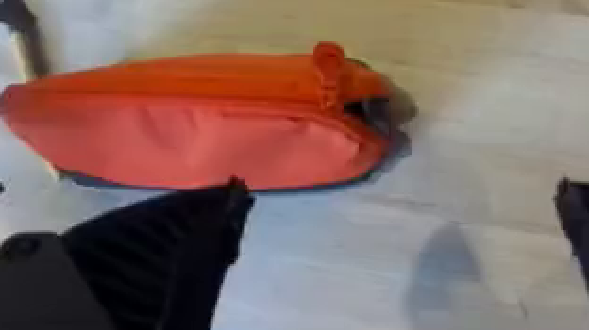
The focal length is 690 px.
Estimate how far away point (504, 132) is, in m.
0.423
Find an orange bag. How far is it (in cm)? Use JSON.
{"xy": [193, 119], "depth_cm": 37.0}
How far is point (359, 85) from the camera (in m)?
0.378
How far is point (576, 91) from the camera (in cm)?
41.9
